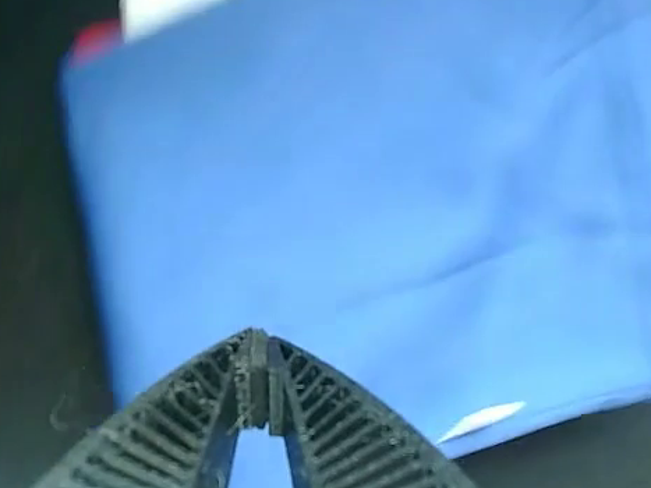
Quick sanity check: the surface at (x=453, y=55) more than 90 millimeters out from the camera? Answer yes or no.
Yes.
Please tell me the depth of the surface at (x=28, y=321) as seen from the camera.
245 millimeters.
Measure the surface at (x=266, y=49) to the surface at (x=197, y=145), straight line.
42 millimeters.
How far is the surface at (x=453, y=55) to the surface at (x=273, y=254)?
91 millimeters.
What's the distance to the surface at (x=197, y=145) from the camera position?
211 millimeters.
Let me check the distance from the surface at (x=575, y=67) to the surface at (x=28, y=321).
221 millimeters.
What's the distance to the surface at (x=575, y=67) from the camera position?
219 millimeters.
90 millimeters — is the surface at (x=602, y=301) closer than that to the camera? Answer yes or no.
No.
